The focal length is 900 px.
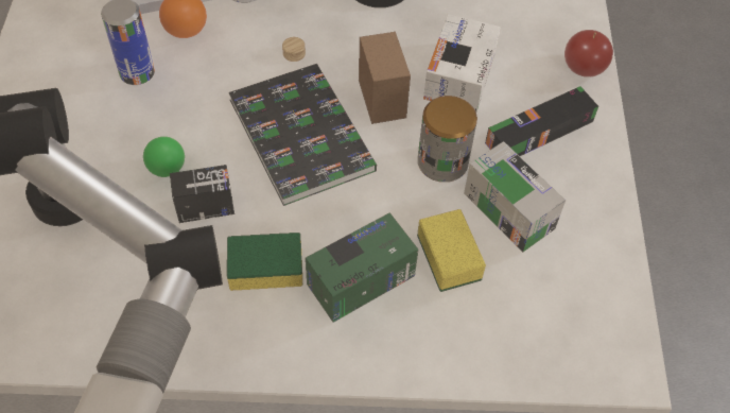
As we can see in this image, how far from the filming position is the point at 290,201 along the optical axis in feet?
4.12

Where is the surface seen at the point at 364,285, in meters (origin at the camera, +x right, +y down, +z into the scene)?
(-0.001, 0.098, 1.124)

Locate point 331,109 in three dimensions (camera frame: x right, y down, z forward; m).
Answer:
(-0.049, -0.142, 1.327)

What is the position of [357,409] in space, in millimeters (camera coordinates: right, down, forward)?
(-17, 440, 1968)

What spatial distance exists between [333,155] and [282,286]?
0.21 metres

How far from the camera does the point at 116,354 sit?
0.92 meters

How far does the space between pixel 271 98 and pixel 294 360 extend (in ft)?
1.35

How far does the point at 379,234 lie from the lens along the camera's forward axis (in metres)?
1.15

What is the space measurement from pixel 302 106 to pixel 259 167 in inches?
4.56

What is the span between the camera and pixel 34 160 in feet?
3.24

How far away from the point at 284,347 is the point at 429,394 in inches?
7.45

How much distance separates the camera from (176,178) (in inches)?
47.16

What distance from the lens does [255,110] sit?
132.3 centimetres

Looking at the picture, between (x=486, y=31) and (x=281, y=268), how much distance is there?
0.49m

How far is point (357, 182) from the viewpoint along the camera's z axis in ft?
4.19

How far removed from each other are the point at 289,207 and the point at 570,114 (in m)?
0.43

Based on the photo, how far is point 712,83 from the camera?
251.2 cm

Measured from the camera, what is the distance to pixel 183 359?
1.13 metres
